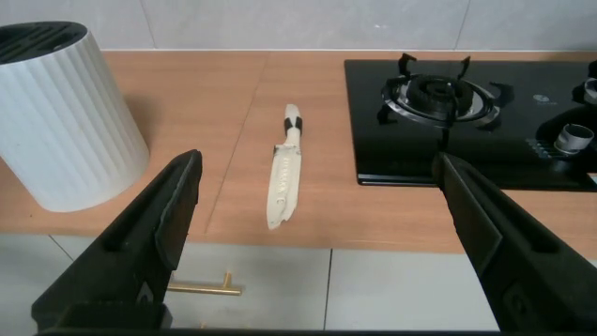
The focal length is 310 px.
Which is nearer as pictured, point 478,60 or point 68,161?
point 68,161

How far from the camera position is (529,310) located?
7.4 cm

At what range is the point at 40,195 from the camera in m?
0.379

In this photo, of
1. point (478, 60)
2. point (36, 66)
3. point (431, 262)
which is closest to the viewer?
point (36, 66)

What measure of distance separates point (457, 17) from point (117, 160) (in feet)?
2.709

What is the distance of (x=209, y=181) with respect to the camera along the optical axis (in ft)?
1.409

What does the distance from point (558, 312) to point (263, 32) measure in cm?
85.2

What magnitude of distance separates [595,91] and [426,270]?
478 mm

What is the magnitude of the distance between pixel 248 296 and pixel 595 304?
569mm

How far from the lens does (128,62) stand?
0.708 meters

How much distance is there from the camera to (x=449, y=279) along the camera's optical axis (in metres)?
0.438

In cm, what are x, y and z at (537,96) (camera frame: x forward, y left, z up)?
(58.6, -45.6, 13.7)

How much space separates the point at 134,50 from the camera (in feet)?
2.503

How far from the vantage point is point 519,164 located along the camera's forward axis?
0.455 metres

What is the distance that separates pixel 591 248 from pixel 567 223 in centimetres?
3.4

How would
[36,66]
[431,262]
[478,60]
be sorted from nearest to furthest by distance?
[36,66] → [431,262] → [478,60]

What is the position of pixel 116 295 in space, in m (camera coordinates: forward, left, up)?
(0.066, 0.039, -0.027)

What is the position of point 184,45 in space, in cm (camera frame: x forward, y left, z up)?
(84.4, 31.6, 34.0)

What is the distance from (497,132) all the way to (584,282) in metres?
0.521

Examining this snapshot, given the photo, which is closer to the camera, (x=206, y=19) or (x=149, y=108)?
(x=149, y=108)

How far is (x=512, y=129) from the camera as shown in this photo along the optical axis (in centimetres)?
51.5

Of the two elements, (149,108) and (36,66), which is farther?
(149,108)

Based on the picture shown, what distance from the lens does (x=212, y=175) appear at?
0.437m
